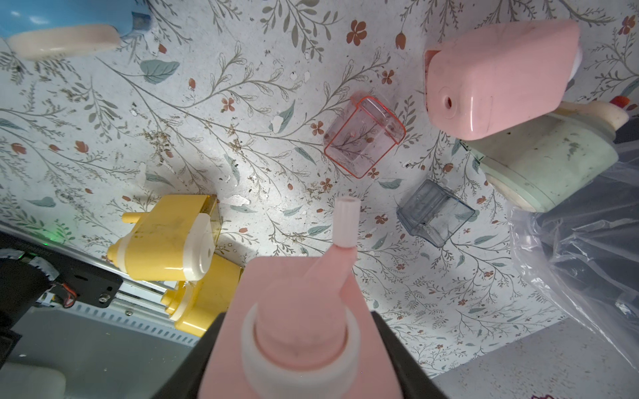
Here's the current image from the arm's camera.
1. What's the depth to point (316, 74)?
200 millimeters
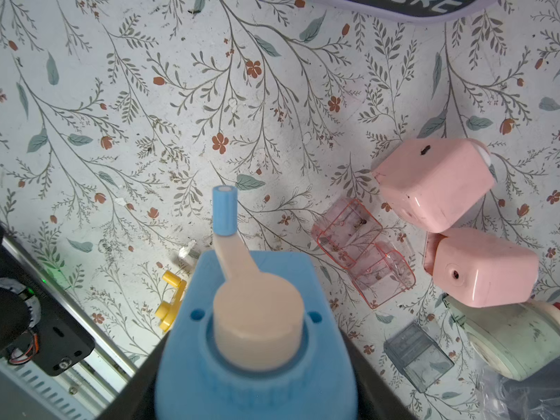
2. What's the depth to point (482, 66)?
266 millimeters
